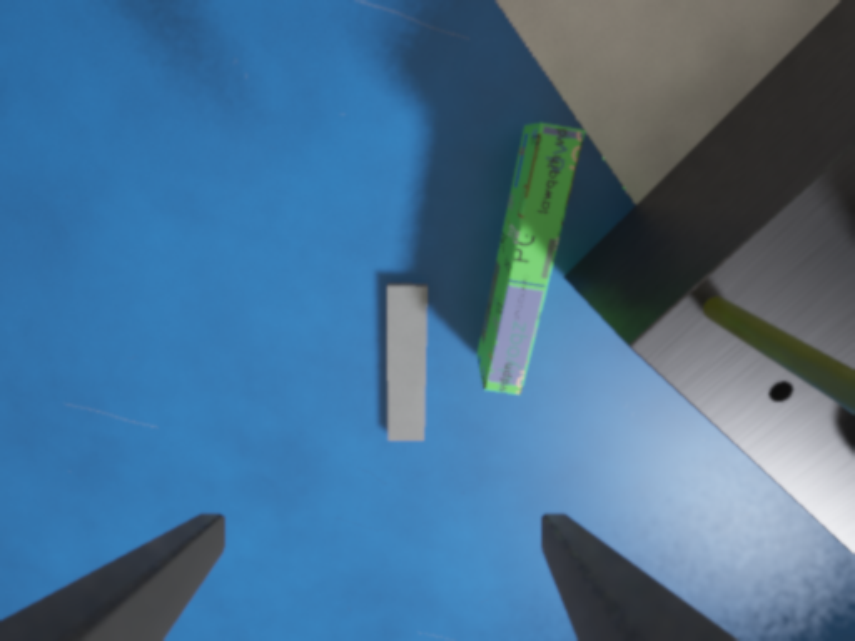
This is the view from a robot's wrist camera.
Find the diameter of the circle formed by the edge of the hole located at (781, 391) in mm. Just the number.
7
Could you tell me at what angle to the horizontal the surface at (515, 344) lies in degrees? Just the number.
0
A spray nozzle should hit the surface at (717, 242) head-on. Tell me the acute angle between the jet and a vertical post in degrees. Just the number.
90
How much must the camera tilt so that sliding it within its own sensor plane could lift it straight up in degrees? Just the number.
70
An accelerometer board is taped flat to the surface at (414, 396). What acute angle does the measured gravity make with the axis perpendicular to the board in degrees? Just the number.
1
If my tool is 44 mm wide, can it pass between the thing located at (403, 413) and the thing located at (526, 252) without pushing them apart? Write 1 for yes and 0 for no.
0
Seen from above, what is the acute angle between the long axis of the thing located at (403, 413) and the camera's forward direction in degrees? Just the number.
0
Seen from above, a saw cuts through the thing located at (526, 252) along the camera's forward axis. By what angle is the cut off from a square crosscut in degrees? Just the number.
81
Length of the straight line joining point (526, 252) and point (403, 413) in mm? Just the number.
92
